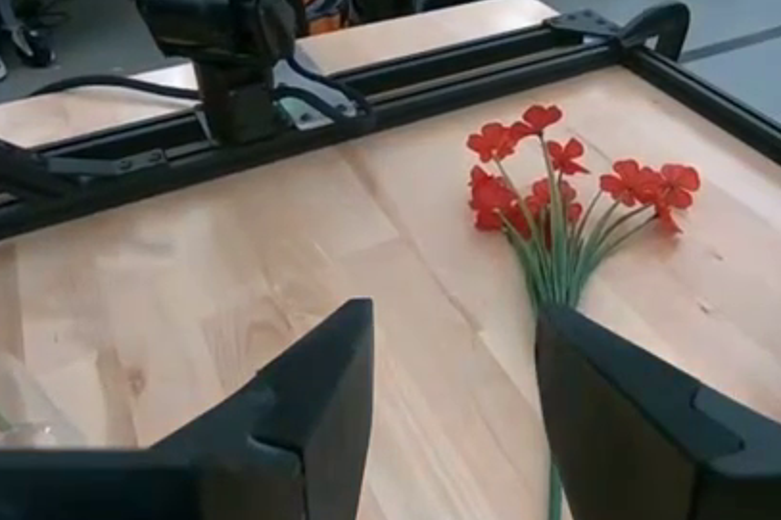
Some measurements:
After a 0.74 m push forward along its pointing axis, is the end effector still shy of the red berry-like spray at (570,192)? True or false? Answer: False.
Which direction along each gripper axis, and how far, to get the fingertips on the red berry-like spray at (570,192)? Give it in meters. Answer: It's 0.107 m right, 0.081 m down and 0.311 m forward.
